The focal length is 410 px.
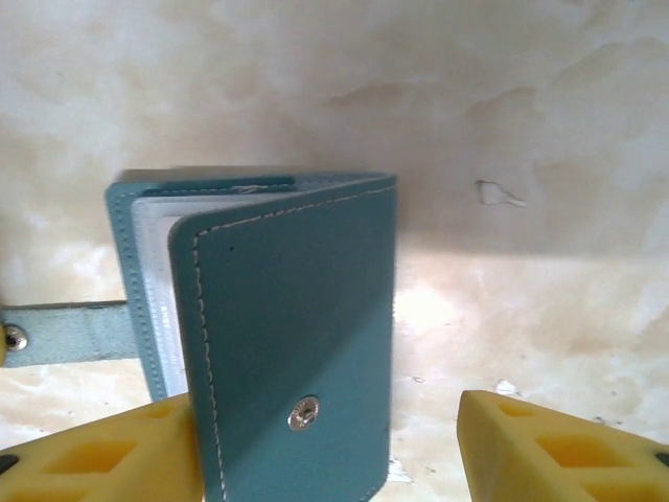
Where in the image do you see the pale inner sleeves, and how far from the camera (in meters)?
[152,272], 0.124 meters

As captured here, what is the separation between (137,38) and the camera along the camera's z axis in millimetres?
113

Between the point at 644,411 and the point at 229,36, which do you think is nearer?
the point at 229,36

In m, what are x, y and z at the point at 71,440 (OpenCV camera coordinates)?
(-0.044, 0.031, 0.069)

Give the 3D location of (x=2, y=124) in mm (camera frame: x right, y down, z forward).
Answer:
(-100, -39, 122)

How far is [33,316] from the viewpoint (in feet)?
0.471

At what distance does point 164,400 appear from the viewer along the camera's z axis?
0.085 meters

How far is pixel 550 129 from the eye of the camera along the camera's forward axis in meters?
0.118

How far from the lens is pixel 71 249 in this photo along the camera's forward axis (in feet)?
0.445

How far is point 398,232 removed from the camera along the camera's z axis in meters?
0.130

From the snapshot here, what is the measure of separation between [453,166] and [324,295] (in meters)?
0.057

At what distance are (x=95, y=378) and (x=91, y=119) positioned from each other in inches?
3.70

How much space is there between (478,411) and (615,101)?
96 millimetres

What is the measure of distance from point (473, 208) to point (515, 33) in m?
0.049

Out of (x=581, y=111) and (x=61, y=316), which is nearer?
(x=581, y=111)

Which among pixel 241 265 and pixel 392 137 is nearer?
pixel 241 265

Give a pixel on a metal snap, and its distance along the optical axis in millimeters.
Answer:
[302, 413], 102 millimeters

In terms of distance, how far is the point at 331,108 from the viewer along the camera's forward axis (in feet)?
0.387

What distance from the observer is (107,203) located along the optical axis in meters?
0.124
